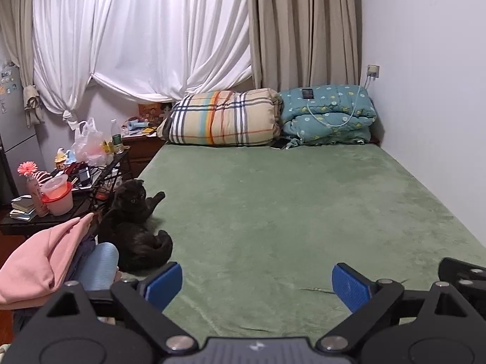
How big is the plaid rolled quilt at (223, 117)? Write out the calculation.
Actual size ≈ 67.9 cm
Edges: (170, 118), (280, 117)
Size in pixels = √((280 − 170)² + (118 − 117)²) = 110 px
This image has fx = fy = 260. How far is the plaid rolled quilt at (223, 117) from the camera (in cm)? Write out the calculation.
Depth = focal length × actual size / size in pixels = 260 × 67.9 / 110 = 160.5 cm
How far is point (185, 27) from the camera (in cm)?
155.9
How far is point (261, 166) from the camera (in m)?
1.272
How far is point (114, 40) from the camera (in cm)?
160.0
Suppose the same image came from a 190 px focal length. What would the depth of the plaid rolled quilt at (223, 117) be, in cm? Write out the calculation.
Depth = focal length × actual size / size in pixels = 190 × 67.9 / 110 = 117.3 cm
